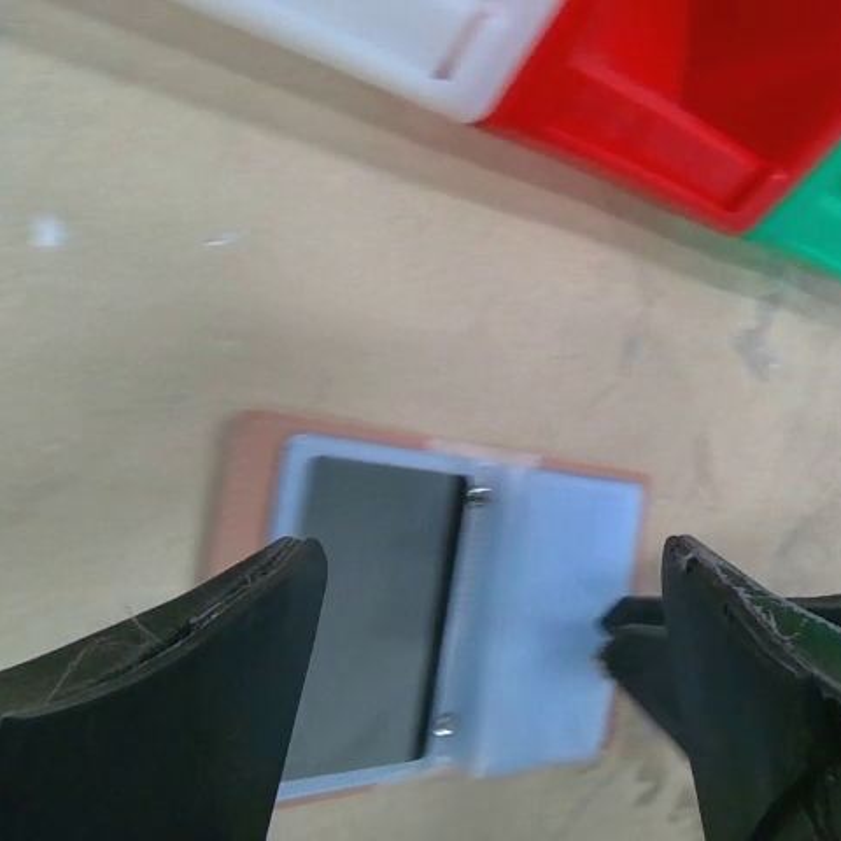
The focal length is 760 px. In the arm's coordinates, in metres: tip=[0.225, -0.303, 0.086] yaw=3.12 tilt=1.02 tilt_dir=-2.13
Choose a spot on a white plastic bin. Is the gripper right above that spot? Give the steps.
White plastic bin: at (437, 51)
Going straight down, the gripper lands at: (324, 516)
Error right in the picture ~ 0.011 m
Error up in the picture ~ 0.115 m
Picture right, in the arm's axes = (cos(yaw), sin(yaw)) = (cos(3.12), sin(3.12)) = (-1.000, 0.022)
Picture up, in the arm's axes = (-sin(yaw), cos(yaw)) = (-0.022, -1.000)
Move = error right * picture right + error up * picture up = 0.011 * (-1.000, 0.022) + 0.115 * (-0.022, -1.000) = (-0.014, -0.115) m
New position = tip + move = (0.225, -0.303) + (-0.014, -0.115) = (0.211, -0.418) m
Length of the move = sqrt((-0.014)**2 + (-0.115)**2) = 0.116 m
Lined up (within 0.02 m)? 0.116 >= 0.02, so no
